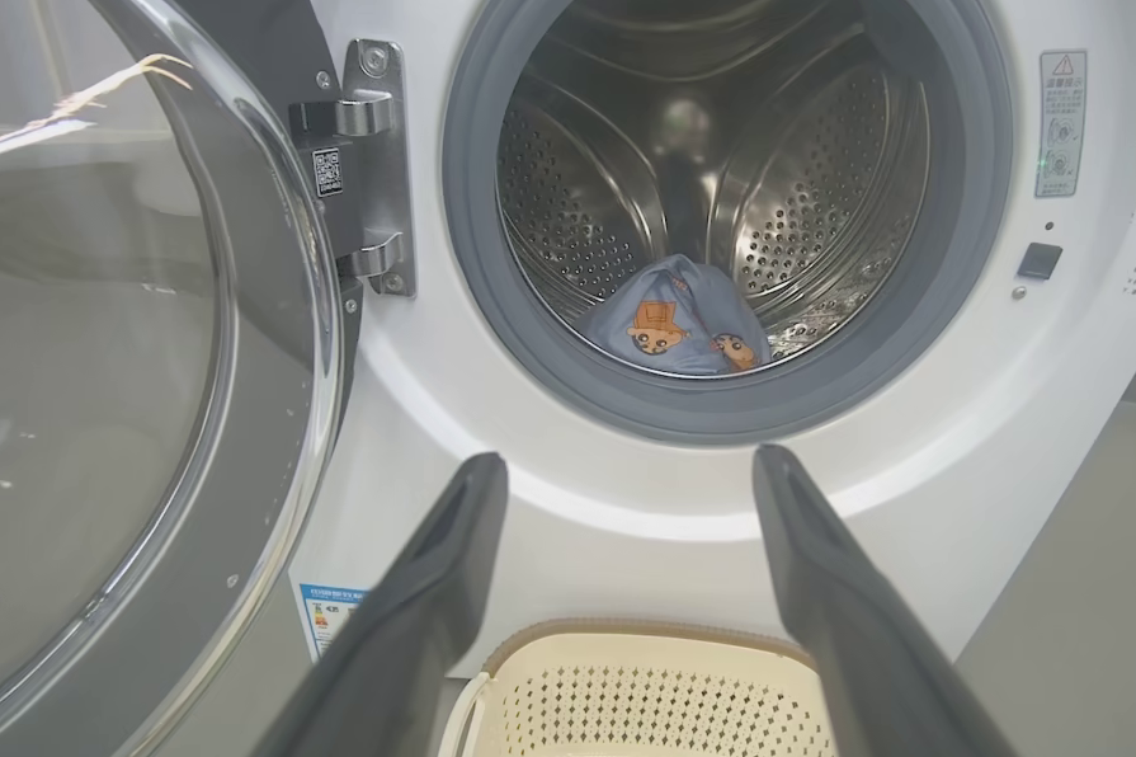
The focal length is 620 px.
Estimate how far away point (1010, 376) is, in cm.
40.1
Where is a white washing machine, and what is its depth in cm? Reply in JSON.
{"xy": [988, 205], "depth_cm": 34.6}
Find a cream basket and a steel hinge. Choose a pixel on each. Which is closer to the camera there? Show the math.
Cream basket: at (627, 722), depth: about 49.7 cm
Steel hinge: at (350, 128), depth: about 28.9 cm
Compare the depths: 28.9 < 49.7
Answer: steel hinge
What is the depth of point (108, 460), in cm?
21.5
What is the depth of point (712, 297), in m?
0.517
